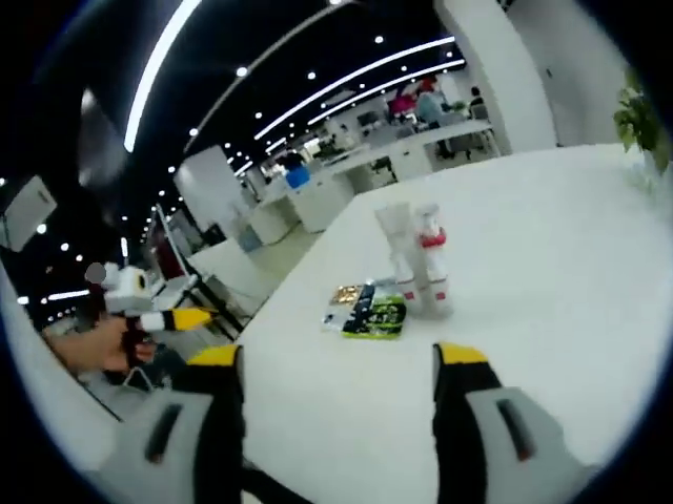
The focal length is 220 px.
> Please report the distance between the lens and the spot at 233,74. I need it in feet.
roughly 6.9 feet
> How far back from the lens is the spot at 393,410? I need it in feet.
roughly 0.7 feet
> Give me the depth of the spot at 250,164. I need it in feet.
roughly 16.8 feet
